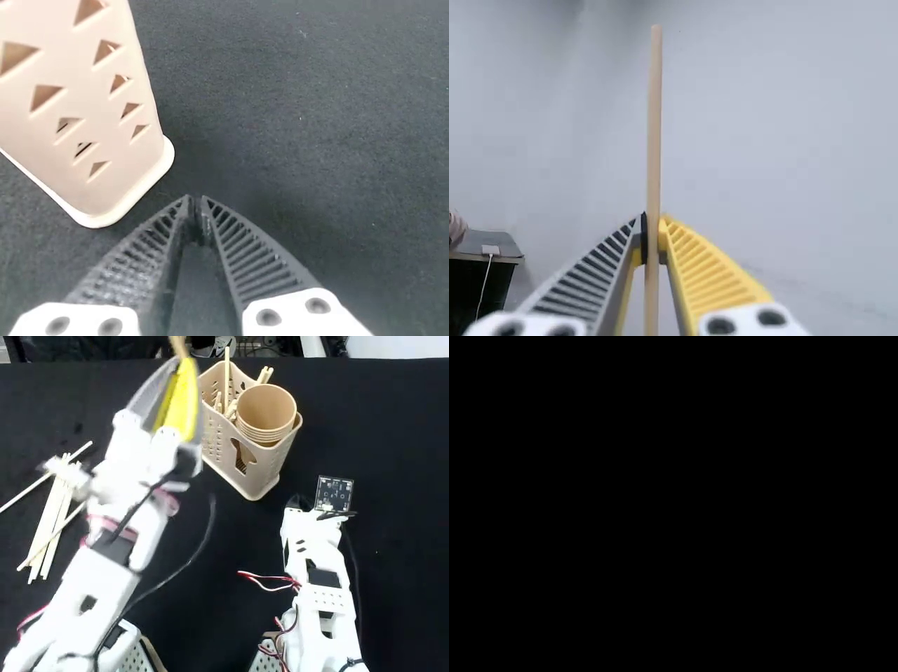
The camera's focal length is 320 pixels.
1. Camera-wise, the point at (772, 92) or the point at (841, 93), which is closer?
the point at (841, 93)
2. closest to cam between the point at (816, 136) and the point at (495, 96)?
the point at (816, 136)
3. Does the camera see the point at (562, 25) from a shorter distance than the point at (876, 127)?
no
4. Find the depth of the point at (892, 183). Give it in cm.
55.6 centimeters
